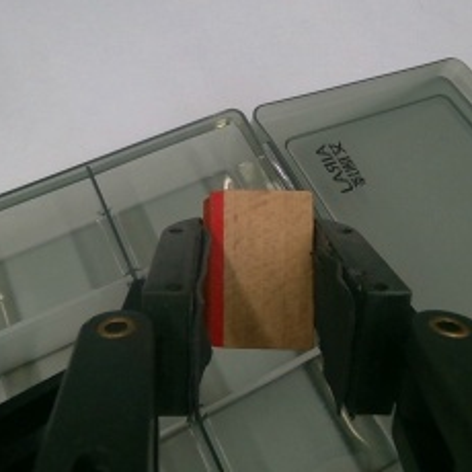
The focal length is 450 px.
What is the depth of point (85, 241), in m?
0.197
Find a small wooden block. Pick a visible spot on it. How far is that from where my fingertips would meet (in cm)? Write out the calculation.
Where the fingertips would meet: at (254, 251), depth: about 11.2 cm
Small wooden block: at (257, 220), depth: about 8.7 cm
Ahead = object depth - fingertip depth = 8.7 - 11.2 = -2.5 cm
Right of the fingertips: about -0.1 cm
Down from the fingertips: about -0.7 cm
Distance = sqrt(ahead^2 + right^2 + down^2) = sqrt((-2.5)^2 + (-0.1)^2 + (-0.7)^2) = 2.6 cm
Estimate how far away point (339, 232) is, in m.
0.090
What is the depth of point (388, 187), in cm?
20.8
